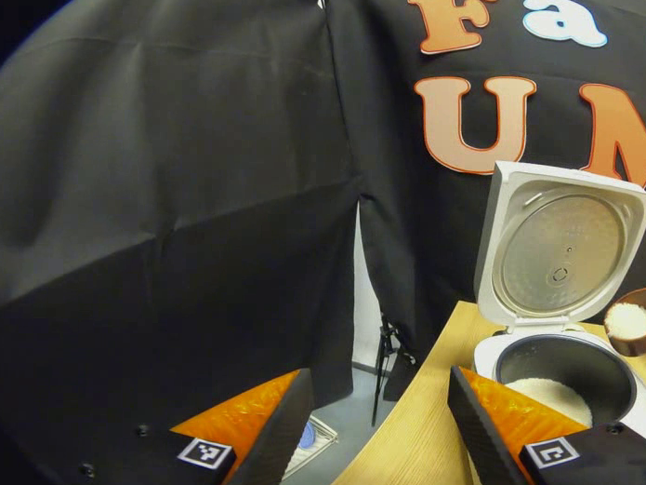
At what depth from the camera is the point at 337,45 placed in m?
0.78

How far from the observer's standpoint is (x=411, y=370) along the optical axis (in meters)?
1.14

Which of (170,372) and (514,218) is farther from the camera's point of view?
(170,372)

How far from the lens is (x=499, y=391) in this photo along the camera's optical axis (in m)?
0.10

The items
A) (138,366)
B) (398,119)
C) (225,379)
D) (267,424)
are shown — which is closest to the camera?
(267,424)

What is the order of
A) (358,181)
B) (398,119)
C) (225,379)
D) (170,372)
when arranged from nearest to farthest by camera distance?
(170,372), (225,379), (398,119), (358,181)

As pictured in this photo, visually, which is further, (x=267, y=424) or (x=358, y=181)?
(x=358, y=181)

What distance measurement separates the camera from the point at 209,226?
51.7cm

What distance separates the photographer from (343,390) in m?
1.18

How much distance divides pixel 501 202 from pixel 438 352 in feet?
1.39

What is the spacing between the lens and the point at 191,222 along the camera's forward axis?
0.48 meters

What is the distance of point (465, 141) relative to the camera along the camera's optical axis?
0.68 metres

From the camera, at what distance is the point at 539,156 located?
0.55 m

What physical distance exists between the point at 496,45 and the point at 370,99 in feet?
1.40

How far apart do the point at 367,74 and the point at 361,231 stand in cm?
59.4

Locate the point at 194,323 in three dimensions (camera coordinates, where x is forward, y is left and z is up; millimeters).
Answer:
(509, 249, -168)

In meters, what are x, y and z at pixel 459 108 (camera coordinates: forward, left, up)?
(0.655, -0.344, 0.413)

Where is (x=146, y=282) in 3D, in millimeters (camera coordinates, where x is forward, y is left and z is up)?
(425, 295, -69)

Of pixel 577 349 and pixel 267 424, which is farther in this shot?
pixel 577 349

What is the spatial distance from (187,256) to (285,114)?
431 mm

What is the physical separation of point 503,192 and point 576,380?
355mm

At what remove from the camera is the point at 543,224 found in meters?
0.28

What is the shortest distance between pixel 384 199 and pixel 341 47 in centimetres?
61.0
